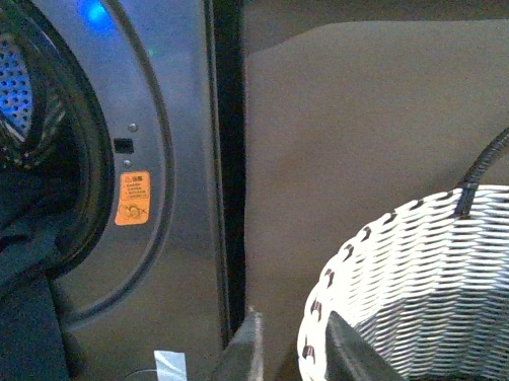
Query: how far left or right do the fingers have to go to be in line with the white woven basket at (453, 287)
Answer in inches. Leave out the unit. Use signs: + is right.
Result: +8.4
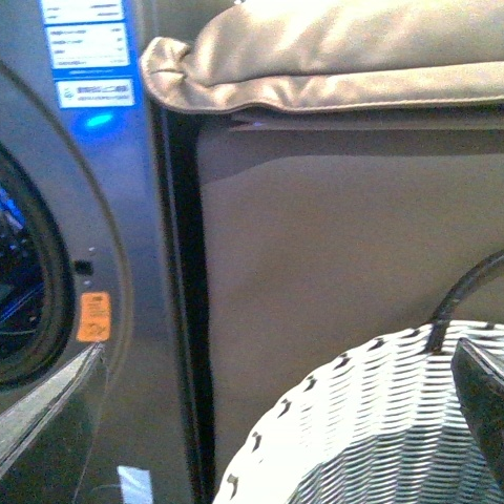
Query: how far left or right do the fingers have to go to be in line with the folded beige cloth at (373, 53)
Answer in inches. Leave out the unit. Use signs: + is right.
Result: +3.4
